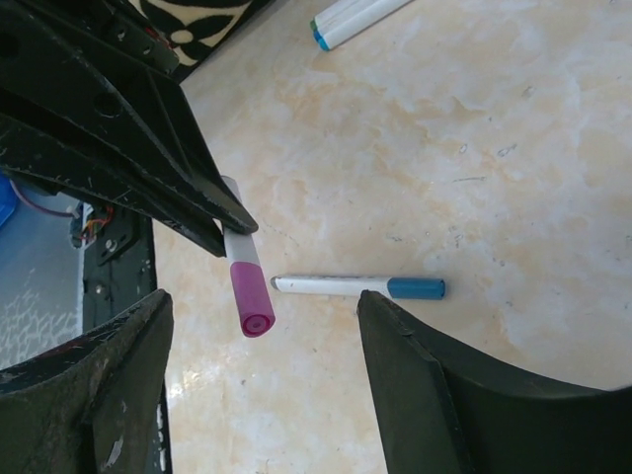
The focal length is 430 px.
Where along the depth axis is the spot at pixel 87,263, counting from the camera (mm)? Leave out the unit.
486
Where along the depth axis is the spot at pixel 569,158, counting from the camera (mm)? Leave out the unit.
236
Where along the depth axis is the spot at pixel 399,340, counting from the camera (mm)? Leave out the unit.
102
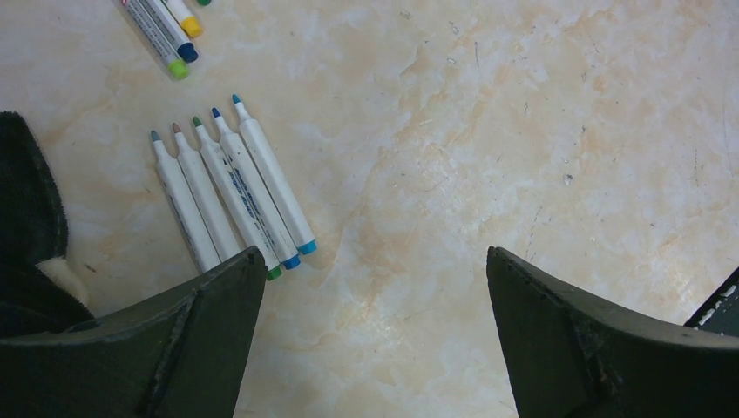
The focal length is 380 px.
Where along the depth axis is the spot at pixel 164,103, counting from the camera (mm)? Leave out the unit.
234
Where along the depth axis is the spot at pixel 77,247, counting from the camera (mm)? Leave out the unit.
221
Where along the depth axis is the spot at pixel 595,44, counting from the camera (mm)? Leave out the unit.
305
